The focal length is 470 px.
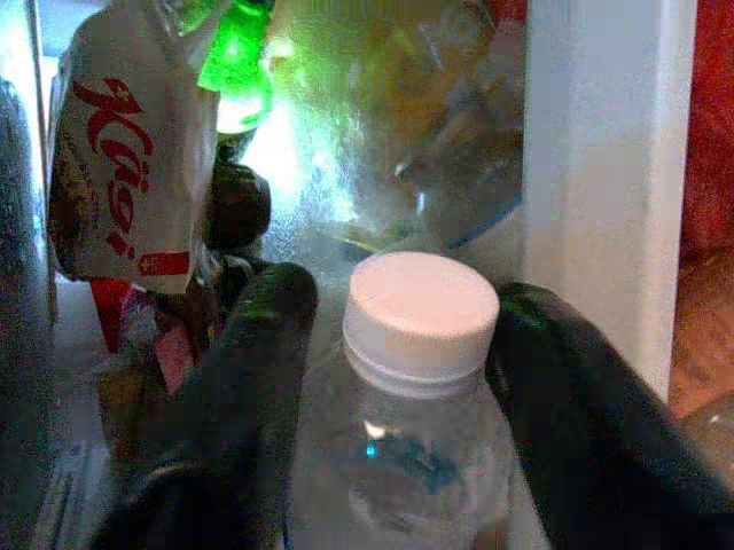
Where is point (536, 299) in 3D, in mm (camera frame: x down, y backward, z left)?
(4, -87, -31)

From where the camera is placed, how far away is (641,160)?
9.1 cm

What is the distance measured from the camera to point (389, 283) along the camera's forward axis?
9.1 cm

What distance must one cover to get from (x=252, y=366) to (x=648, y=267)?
0.08m

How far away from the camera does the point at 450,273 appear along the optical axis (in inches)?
3.98

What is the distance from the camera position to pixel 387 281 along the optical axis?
0.09 m

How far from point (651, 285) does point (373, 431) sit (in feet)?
0.22

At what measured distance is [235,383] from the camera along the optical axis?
7.0 cm

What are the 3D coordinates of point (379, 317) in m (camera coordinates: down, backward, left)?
(0.007, -0.081, -0.002)

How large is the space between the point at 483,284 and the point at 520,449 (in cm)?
3.1

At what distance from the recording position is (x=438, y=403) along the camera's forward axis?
8.7 cm

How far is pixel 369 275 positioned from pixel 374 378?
0.88 inches

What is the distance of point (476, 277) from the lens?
0.307 feet

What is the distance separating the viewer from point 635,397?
63mm

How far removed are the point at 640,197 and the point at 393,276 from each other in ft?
0.17

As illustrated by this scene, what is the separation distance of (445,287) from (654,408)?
38 millimetres

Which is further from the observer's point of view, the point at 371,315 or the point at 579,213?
the point at 579,213

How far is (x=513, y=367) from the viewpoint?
82 mm

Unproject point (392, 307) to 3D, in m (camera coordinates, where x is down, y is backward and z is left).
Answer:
(0.006, -0.083, -0.004)
